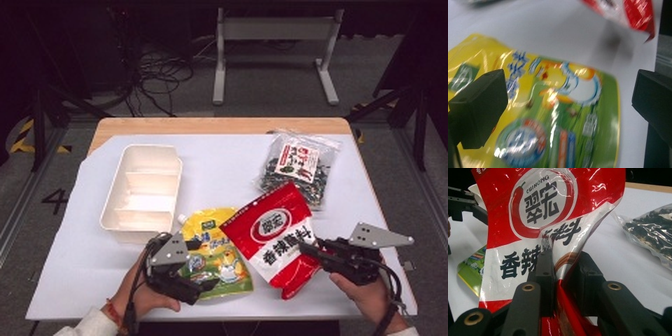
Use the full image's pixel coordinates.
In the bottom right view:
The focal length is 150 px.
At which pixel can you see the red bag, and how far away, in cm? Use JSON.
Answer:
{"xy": [549, 213], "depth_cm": 13.1}

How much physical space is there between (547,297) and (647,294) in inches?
6.46

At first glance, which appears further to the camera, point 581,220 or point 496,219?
point 496,219

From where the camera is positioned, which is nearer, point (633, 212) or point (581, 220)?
point (581, 220)

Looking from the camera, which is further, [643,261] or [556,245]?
[643,261]

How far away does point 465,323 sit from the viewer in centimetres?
5.1

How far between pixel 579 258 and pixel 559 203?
5.3 cm

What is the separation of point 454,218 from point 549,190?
22.2cm

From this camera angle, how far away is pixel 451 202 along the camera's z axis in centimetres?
24.1

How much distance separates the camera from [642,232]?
0.245 meters

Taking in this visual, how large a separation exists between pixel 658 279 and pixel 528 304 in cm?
20.3

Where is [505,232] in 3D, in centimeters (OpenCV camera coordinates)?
(-6.1, -2.2, 16.7)

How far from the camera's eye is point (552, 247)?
0.328 ft

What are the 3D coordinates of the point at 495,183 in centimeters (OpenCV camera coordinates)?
(-7.4, -8.0, 17.1)

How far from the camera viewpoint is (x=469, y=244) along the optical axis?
33.6cm

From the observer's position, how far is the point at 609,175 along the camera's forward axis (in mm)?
94

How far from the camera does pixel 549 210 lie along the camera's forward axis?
131mm

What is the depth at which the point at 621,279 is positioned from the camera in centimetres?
21.2
